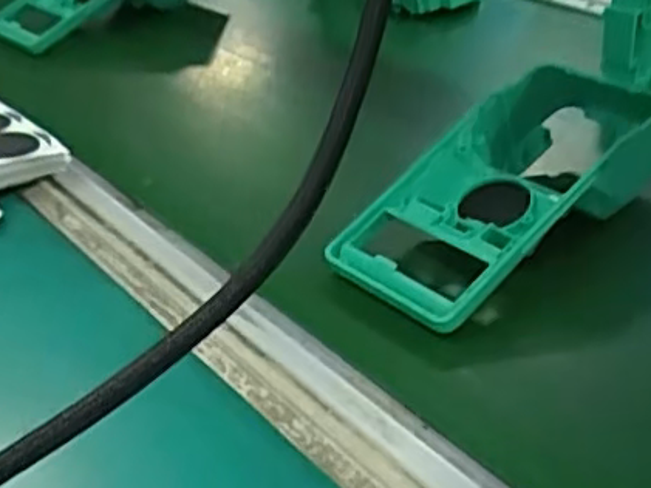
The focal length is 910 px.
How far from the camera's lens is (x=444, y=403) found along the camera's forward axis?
355 millimetres

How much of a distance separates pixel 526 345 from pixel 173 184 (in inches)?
18.17

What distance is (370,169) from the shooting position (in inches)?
24.23

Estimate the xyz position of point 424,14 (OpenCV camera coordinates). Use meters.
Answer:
(0.077, -0.179, 0.704)

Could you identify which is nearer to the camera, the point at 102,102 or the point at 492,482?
the point at 492,482

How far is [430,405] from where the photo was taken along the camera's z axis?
35.6 cm

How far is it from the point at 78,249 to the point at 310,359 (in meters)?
0.152

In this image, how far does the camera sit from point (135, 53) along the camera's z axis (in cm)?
75.2

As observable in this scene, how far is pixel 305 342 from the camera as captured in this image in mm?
391

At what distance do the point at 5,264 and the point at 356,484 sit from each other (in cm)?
23.4

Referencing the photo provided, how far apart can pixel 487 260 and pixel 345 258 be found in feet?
0.225

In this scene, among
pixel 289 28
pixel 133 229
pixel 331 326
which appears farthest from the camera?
pixel 289 28

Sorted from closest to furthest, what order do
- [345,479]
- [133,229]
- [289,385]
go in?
[345,479]
[289,385]
[133,229]

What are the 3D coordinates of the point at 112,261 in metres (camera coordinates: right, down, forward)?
(-0.106, 0.009, 0.457)

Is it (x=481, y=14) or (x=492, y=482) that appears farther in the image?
(x=481, y=14)

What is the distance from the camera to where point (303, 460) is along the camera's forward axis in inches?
12.80

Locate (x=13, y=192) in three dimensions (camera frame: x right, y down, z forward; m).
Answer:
(-0.171, -0.028, 0.505)

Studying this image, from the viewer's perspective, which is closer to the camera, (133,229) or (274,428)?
(274,428)

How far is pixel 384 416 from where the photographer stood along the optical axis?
1.142 ft

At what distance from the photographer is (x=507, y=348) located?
372 mm

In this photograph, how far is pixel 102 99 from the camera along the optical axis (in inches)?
28.83

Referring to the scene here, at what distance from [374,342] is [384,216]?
72 mm

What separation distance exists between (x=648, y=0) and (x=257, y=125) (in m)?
0.286
